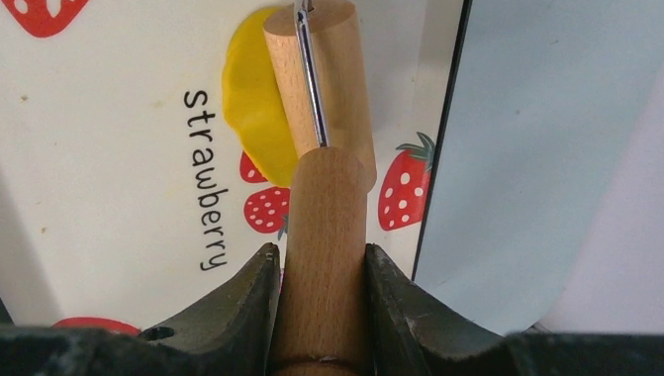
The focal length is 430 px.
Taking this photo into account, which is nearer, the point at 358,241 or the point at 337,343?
the point at 337,343

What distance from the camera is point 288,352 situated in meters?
0.098

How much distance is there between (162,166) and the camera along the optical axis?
200mm

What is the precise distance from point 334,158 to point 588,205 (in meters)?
0.543

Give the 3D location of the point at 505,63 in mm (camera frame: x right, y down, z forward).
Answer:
(127, -91, 318)

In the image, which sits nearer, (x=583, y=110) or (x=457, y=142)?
(x=457, y=142)

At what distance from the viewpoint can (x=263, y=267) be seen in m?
0.116

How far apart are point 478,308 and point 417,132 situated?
333mm

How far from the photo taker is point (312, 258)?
0.387ft

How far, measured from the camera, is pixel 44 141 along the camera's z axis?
6.53 inches

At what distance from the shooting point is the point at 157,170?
0.655 feet

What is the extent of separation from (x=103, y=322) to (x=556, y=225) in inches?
20.42

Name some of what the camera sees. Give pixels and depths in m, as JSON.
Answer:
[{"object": "dough", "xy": [248, 102], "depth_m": 0.206}]

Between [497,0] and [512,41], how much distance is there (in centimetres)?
4.0

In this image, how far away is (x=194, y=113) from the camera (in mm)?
196

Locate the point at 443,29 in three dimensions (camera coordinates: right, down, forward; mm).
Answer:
(67, -95, 261)

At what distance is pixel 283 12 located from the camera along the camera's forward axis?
0.606 ft

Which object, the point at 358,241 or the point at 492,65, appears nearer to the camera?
the point at 358,241
